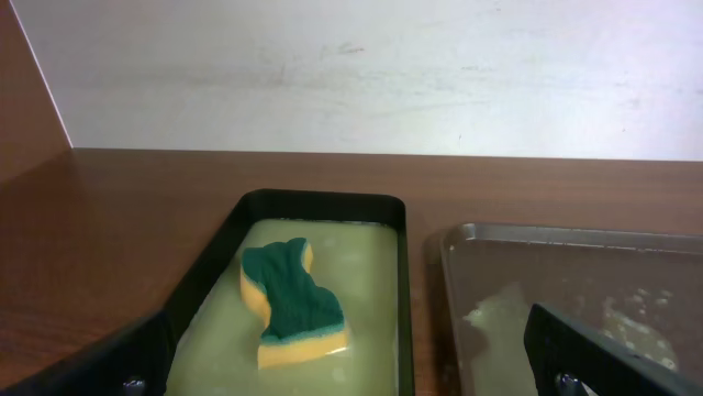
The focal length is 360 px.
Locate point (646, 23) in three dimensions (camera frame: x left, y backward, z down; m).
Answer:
(-0.417, -0.501, -0.249)

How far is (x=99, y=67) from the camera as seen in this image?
567mm

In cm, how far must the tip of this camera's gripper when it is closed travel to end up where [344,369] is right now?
19.1

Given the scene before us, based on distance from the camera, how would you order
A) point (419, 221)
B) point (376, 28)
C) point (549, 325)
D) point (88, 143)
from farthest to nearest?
point (88, 143), point (376, 28), point (419, 221), point (549, 325)

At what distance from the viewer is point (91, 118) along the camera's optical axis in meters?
0.61

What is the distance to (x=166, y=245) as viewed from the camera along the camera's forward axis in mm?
397

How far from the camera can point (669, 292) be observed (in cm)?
33.3

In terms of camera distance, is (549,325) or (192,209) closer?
(549,325)

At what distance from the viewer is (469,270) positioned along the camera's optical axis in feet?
1.18

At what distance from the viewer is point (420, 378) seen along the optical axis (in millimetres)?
260

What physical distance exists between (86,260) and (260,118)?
0.33 metres

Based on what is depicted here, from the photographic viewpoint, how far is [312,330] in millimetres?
257

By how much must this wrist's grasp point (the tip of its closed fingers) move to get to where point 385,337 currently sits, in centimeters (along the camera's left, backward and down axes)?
(-2.7, -19.1, 7.7)

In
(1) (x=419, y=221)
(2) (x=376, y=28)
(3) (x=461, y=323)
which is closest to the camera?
(3) (x=461, y=323)

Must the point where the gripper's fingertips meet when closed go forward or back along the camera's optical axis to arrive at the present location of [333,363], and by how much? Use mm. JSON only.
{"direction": "forward", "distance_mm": 171}

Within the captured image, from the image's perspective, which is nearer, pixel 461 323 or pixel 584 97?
pixel 461 323

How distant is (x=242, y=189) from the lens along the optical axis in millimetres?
509

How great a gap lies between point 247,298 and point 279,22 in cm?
40.6

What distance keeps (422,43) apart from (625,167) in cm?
38.8

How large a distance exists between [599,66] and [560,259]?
34.2 centimetres

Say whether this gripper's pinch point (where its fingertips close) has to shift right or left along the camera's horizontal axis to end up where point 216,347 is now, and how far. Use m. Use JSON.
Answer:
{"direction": "left", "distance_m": 0.105}

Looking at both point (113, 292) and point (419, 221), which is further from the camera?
point (419, 221)

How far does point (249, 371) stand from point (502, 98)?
51.9 cm

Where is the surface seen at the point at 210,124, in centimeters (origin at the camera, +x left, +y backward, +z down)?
(24.2, -60.6, -12.7)

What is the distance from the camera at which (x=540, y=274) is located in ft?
1.16

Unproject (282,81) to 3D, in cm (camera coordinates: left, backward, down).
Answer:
(11.0, -56.4, -18.5)

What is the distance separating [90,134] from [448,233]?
633mm
